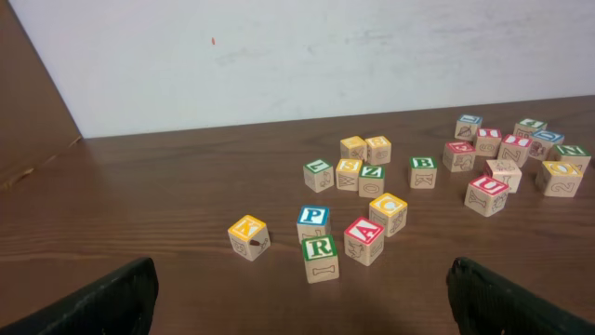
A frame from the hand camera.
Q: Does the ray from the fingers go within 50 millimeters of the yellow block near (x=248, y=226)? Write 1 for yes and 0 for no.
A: 0
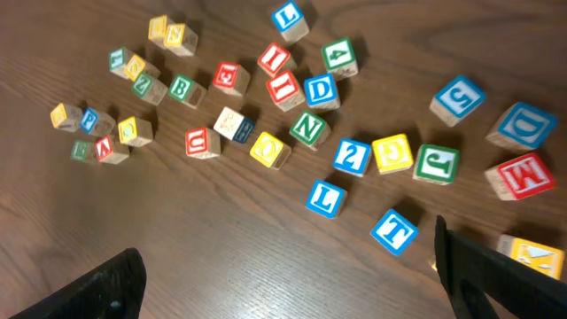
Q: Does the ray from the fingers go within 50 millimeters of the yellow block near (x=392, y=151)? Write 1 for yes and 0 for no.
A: 0
